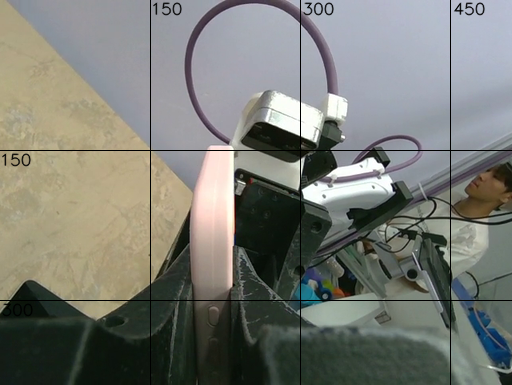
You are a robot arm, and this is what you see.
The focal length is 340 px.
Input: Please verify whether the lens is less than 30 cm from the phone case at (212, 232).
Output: yes
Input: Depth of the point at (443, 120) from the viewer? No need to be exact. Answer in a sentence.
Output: As far as I can tell, the point at (443, 120) is 72 cm from the camera.
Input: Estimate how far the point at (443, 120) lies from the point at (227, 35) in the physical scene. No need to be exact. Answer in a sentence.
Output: distance from the point at (227, 35) to the point at (443, 120) is roughly 47 cm
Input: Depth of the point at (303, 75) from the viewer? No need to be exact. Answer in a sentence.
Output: In camera coordinates, the point at (303, 75) has a depth of 70 cm.
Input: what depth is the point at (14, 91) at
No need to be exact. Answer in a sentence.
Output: From the viewpoint of this photo, the point at (14, 91) is 56 cm away.
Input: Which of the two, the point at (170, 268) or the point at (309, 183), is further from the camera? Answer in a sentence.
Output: Between the point at (170, 268) and the point at (309, 183), the object deeper in the scene is the point at (309, 183).
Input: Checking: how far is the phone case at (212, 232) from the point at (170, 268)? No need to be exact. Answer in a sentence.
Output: Measured in 3D, the distance from the phone case at (212, 232) to the point at (170, 268) is 2 cm.
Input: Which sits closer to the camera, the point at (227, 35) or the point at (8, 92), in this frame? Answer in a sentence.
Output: Of the point at (227, 35) and the point at (8, 92), the lower depth value goes to the point at (8, 92).
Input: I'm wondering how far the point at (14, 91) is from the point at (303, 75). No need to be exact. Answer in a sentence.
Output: The point at (303, 75) and the point at (14, 91) sit about 53 cm from each other.
